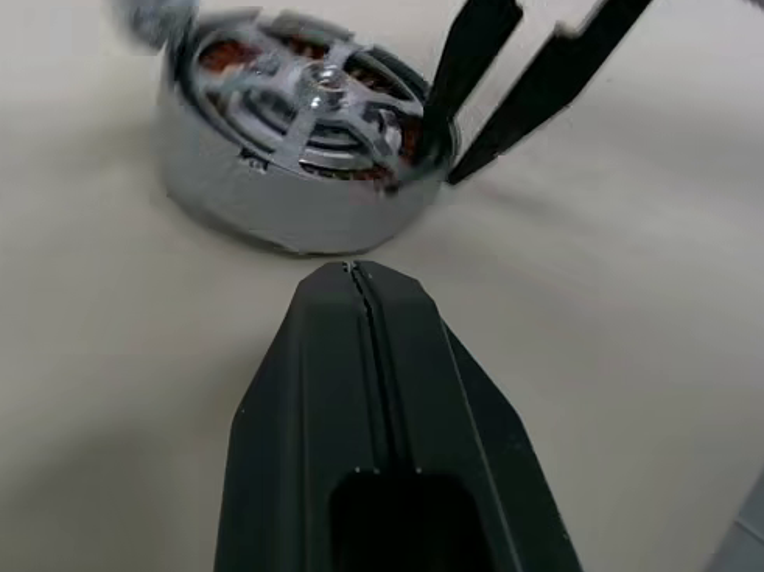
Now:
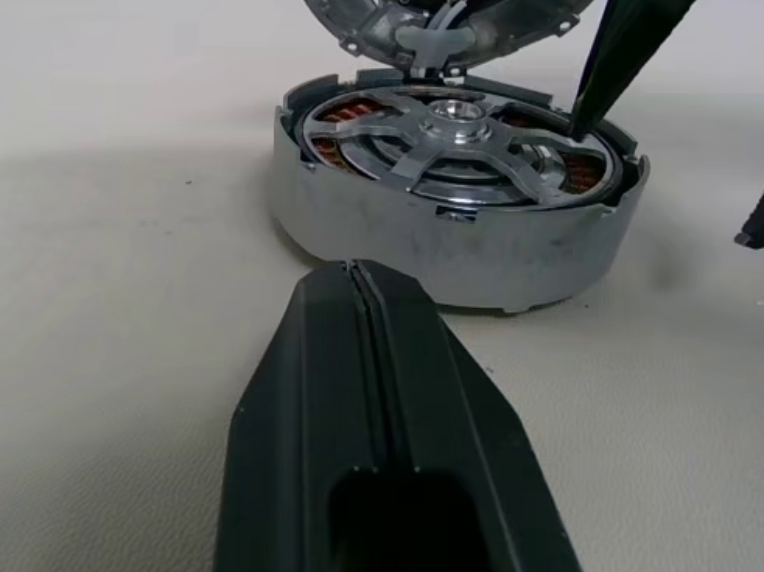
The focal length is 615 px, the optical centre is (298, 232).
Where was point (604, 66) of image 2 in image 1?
moved
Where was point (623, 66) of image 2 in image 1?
moved
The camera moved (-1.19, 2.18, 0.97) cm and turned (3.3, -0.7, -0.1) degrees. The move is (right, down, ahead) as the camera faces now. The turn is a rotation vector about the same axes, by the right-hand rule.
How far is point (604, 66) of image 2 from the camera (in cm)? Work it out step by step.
Match in image 1: it moved, so can't triangulate
Depth by eye ≈ 12.8 cm
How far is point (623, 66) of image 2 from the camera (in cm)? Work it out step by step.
Match in image 1: it moved, so can't triangulate
Depth by eye ≈ 12.8 cm
